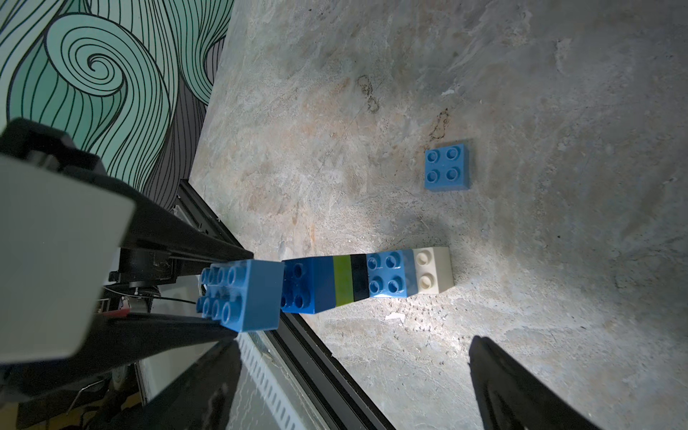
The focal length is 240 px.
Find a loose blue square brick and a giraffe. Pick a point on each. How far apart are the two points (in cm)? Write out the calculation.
Loose blue square brick: at (447, 167), depth ≈ 19.5 cm
Giraffe: at (359, 278), depth ≈ 18.1 cm
Difference across the image ≈ 10.7 cm
Depth difference = 19.5 - 18.1 = 1.4 cm
Distance = sqrt(difference across the image^2 + depth difference^2) = sqrt(10.7^2 + 1.4^2) = 10.8 cm
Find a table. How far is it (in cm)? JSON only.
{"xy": [559, 316], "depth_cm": 16.1}
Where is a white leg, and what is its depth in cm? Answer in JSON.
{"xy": [431, 270], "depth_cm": 17.9}
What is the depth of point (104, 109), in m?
0.512
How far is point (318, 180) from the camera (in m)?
0.306
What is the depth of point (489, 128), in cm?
19.4
